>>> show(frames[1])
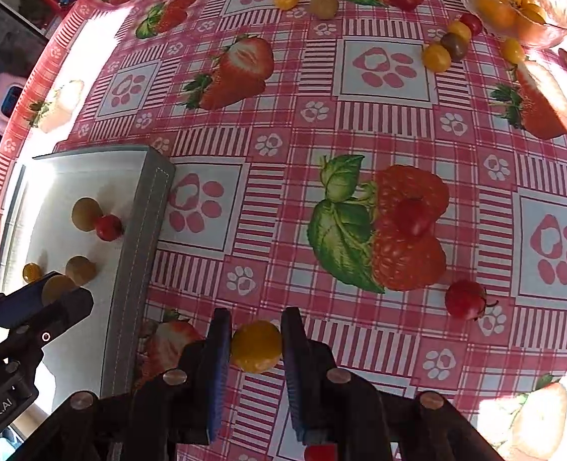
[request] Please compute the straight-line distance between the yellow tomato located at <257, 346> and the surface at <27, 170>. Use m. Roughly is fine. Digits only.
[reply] 0.33
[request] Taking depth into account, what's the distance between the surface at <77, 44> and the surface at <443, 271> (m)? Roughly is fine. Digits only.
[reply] 0.51
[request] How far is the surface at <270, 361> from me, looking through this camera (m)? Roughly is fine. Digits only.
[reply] 0.11
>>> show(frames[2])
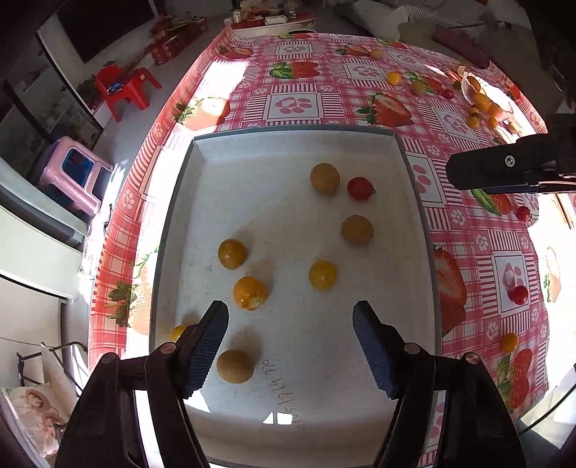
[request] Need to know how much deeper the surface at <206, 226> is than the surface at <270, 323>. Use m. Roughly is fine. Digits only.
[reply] 0.03
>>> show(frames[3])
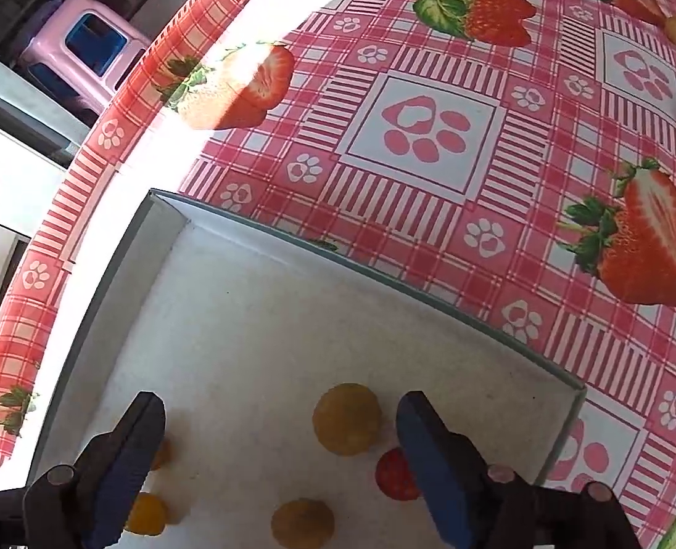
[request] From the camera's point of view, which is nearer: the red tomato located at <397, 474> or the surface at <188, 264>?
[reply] red tomato located at <397, 474>
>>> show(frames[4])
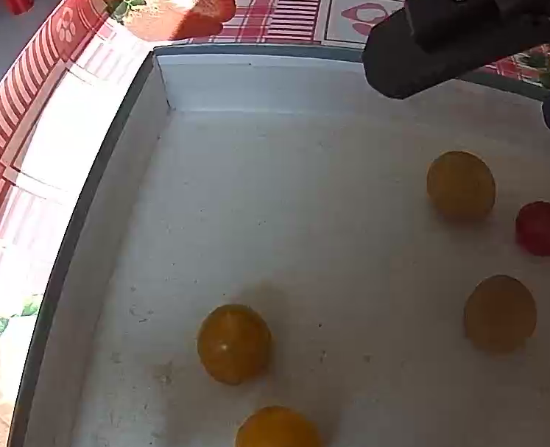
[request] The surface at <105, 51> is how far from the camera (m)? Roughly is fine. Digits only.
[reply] 0.22
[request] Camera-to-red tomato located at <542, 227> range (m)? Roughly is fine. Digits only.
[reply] 0.15
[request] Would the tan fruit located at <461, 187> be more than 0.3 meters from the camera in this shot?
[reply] No.
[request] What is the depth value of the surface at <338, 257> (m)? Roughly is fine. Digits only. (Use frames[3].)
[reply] 0.14
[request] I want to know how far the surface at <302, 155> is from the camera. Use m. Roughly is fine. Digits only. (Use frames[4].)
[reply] 0.19
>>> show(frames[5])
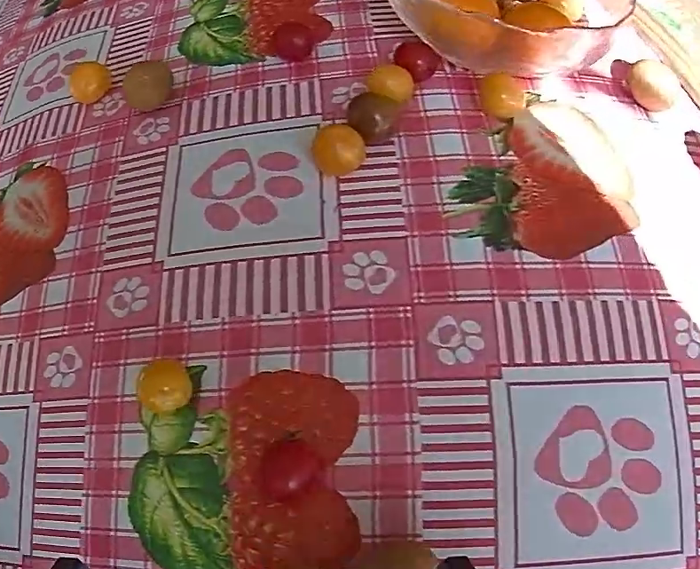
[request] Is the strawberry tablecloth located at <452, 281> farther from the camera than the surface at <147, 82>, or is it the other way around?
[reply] surface at <147, 82>
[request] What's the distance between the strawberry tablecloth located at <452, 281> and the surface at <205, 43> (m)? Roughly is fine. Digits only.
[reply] 0.19
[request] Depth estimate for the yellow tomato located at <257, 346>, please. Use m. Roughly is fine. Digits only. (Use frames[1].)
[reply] 0.11
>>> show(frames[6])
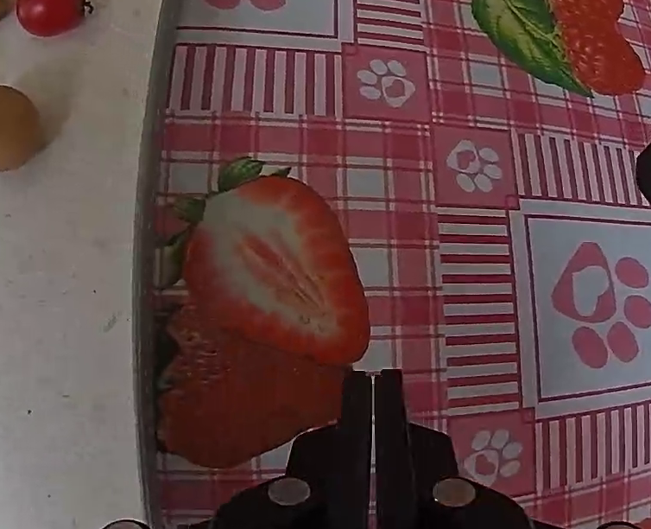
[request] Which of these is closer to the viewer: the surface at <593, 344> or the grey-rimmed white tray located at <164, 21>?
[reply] grey-rimmed white tray located at <164, 21>
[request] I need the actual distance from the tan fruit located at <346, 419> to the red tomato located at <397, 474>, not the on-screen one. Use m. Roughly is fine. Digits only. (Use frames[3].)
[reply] 0.03
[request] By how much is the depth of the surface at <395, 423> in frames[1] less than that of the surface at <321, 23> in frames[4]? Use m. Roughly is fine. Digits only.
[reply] 0.19
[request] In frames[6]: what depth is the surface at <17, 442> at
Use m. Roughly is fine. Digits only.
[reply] 0.13
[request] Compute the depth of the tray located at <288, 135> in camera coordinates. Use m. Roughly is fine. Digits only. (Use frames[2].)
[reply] 0.20
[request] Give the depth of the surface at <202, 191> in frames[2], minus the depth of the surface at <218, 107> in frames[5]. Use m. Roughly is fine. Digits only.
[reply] -0.04
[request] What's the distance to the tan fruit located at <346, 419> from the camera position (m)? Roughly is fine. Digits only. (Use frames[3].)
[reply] 0.13
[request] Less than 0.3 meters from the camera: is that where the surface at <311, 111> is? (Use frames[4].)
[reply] Yes.
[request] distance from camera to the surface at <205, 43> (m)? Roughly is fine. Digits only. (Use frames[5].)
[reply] 0.28
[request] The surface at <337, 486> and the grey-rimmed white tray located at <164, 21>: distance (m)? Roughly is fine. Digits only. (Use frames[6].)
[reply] 0.12
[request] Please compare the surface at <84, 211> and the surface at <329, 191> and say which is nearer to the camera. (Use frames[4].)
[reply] surface at <84, 211>
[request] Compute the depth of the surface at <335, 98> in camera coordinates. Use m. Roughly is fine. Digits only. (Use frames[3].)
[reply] 0.21
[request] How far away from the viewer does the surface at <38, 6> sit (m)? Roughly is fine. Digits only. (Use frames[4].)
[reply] 1.53
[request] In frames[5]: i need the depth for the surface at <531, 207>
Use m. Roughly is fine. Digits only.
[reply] 0.21
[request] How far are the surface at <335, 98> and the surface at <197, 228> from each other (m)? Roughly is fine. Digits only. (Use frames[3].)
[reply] 0.11
